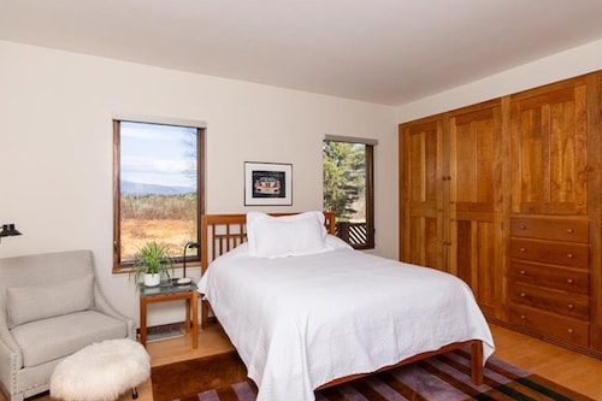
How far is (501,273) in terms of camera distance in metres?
3.49

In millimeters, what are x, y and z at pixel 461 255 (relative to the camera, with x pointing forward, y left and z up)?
(3904, -1816, -625)

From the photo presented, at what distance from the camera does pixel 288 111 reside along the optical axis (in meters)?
4.16

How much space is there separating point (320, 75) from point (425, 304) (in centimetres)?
252

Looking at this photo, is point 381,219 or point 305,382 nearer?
point 305,382

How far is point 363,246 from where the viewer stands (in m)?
4.77

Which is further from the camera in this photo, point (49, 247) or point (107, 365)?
point (49, 247)

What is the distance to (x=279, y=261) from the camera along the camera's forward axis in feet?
9.97

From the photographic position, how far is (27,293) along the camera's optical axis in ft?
8.33

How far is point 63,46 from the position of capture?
306 centimetres

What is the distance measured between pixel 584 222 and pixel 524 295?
2.87ft

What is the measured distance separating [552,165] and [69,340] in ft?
13.0

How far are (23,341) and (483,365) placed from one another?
2996mm

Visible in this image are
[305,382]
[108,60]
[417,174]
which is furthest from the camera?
[417,174]

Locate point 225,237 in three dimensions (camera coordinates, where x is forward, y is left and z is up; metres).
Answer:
(3.74, 0.78, -0.39)

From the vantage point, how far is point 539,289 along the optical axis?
10.3 feet

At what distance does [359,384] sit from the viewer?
2416mm

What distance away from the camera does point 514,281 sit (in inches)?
132

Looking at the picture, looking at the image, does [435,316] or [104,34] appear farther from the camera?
[104,34]

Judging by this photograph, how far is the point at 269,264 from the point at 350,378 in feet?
4.01

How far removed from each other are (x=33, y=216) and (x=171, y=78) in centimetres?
172

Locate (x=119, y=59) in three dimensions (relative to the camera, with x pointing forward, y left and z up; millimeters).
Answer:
(3343, 1651, 1288)

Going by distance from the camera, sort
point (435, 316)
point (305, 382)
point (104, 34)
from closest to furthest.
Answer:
1. point (305, 382)
2. point (435, 316)
3. point (104, 34)
